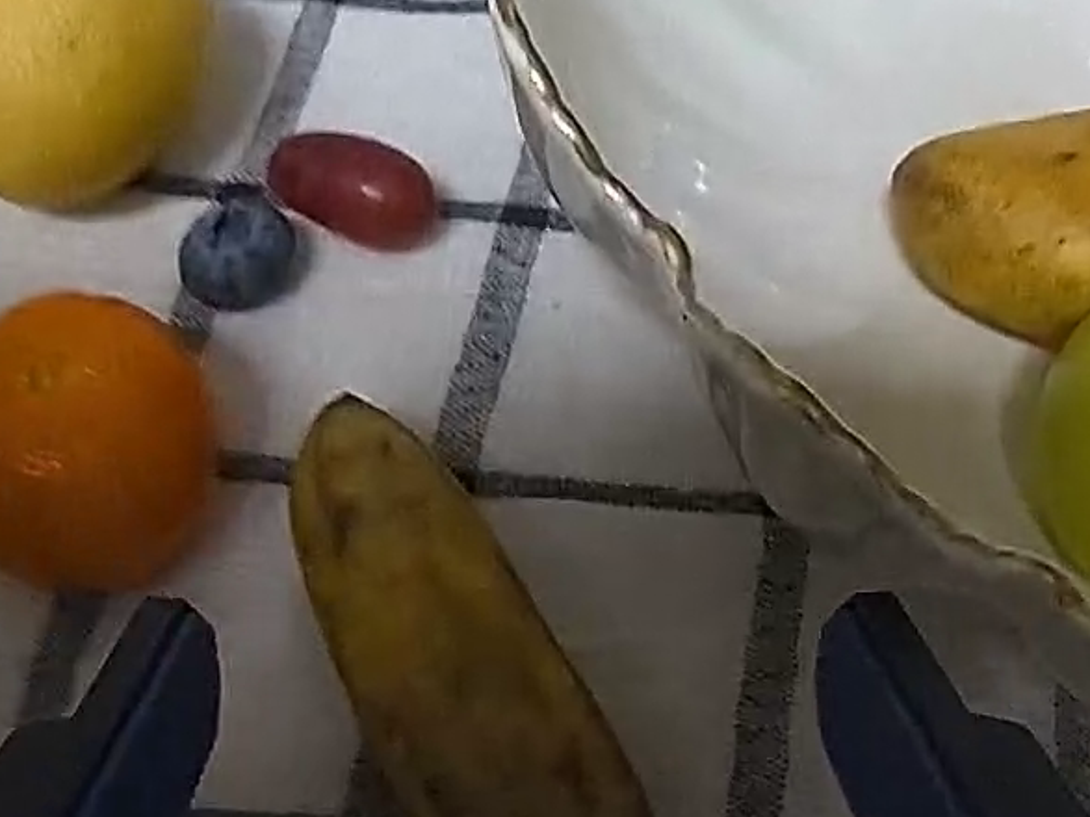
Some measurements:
The move from the red grape tomato at [353, 188] to the banana at [483, 708] in camera left/right, up/down and forward/back is 2.5 centimeters to the right, 7.2 centimeters down and 6.7 centimeters back.
Along the image's vertical axis, the blueberry is displaced from the yellow citrus in this direction: down.
If the robot picked up the banana, it would carry it to the blueberry by moving it to the left in the frame.
For the yellow citrus to get to the banana, it must be dragged across the image to the right.
